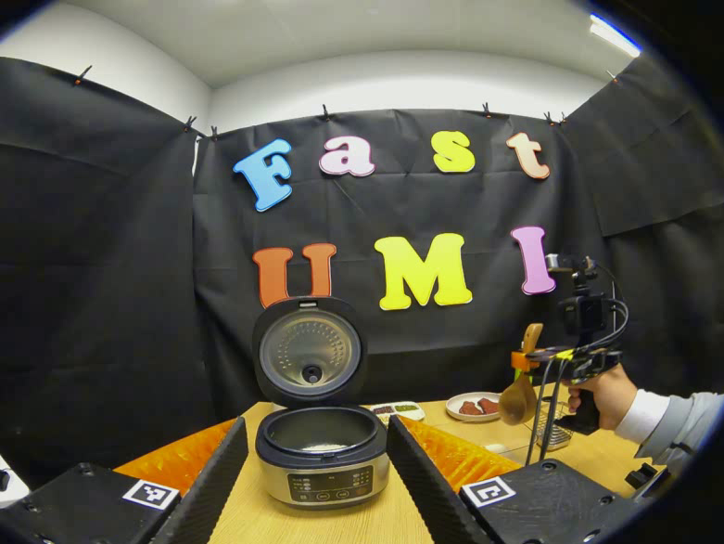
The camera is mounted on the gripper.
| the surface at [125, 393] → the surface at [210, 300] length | 510 millimetres |
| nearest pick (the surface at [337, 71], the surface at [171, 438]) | the surface at [171, 438] |
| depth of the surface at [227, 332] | 989 millimetres |
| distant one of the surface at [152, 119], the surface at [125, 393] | the surface at [152, 119] |
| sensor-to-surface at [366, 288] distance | 1045 millimetres |
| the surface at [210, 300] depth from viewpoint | 994 millimetres |
